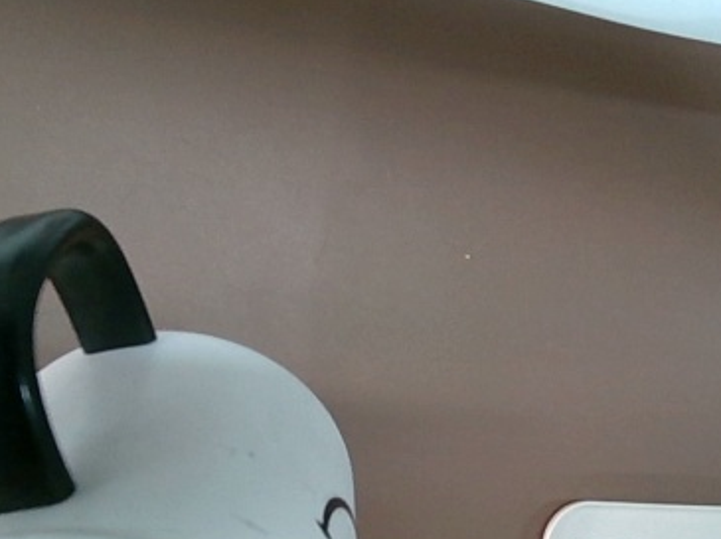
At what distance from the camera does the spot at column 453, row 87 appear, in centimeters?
Measured from the camera, the spot at column 453, row 87 is 55.4 cm away.
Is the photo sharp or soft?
The photo is somewhat soft and grainy, with muted lighting.
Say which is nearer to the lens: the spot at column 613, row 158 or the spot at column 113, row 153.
When the spot at column 613, row 158 and the spot at column 113, row 153 are compared by distance to the camera, the closer is the spot at column 113, row 153.
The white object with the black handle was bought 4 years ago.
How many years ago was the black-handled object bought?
It was bought 4 years ago.
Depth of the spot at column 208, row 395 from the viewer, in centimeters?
The distance from the camera to the spot at column 208, row 395 is 14.3 cm.
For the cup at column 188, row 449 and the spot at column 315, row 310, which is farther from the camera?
Comparing how far the cup at column 188, row 449 and the spot at column 315, row 310 are from the camera, the farther is the spot at column 315, row 310.
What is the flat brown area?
A plain brown surface
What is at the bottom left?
It is a rounded white object with a black handle, possibly a mug or kettle.
